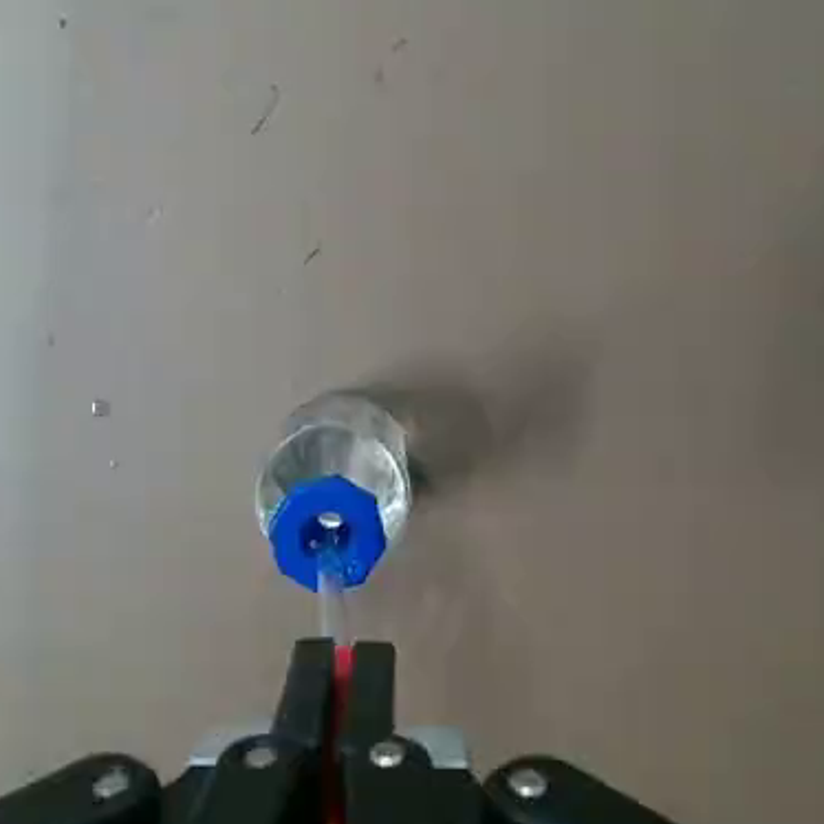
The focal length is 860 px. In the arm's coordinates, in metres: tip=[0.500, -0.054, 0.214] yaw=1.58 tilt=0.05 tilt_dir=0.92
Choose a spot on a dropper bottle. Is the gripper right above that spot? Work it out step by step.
Dropper bottle: pixel (331, 481)
Spot straight below the gripper: (355, 513)
Gap right in the image ≈ -0.007 m
Gap up in the image ≈ 0.009 m
Image right, in the arm's axes = (cos(yaw), sin(yaw)) = (cos(1.58), sin(1.58)) = (-0.009, 1.000)
Image up, in the arm's axes = (-sin(yaw), cos(yaw)) = (-1.000, -0.009)
Move = gap right * image right + gap up * image up = -0.007 * (-0.009, 1.000) + 0.009 * (-1.000, -0.009) = (-0.009, -0.007) m
Target = tip + move = (0.500, -0.054) + (-0.009, -0.007) = (0.491, -0.061) m
Length of the move = sqrt((-0.009)^2 + (-0.007)^2) = 0.011 m
Lined up (within 0.02 m)? 0.011 < 0.02, so yes
